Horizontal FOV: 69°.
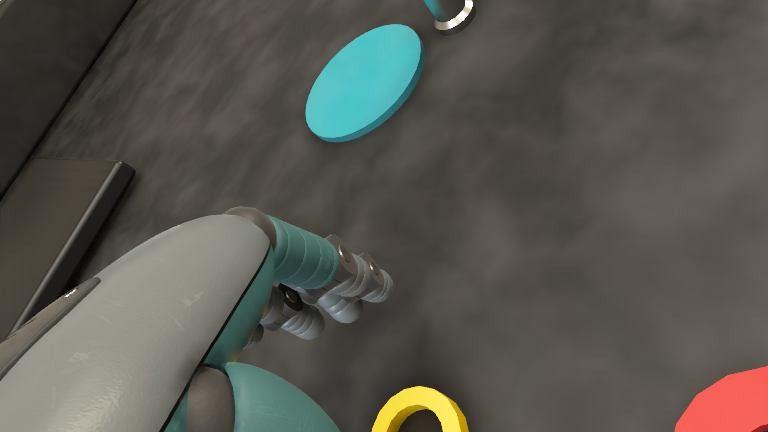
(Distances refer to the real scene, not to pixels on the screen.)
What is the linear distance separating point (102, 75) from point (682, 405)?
0.743 metres

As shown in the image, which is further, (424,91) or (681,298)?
(424,91)

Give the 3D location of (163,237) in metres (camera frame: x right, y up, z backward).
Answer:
(-0.048, -0.005, -0.121)

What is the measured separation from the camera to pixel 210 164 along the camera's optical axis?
0.423m

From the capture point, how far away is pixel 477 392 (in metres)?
0.210

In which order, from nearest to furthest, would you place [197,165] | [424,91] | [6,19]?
1. [424,91]
2. [197,165]
3. [6,19]

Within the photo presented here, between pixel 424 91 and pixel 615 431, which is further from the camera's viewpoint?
pixel 424 91

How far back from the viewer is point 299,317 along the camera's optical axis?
22.0 cm

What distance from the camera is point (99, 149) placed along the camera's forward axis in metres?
0.581

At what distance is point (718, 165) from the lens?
20.1cm

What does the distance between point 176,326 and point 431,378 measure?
0.487 ft

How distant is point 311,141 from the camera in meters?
0.360

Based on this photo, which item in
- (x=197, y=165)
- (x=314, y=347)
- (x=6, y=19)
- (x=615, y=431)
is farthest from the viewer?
(x=6, y=19)

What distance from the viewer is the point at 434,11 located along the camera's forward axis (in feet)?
1.057

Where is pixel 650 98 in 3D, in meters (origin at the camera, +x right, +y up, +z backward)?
(0.111, 0.049, -0.231)

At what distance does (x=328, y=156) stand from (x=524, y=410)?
0.197 meters

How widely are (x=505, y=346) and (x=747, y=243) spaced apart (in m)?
0.089

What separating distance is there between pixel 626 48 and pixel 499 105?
0.062 m

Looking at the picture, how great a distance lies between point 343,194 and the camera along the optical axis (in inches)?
12.38

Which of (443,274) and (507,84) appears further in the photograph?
(507,84)

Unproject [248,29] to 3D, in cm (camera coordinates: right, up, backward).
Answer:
(-12.5, 17.2, -51.1)

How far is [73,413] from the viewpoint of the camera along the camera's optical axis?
0.243 feet

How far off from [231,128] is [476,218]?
0.827 feet
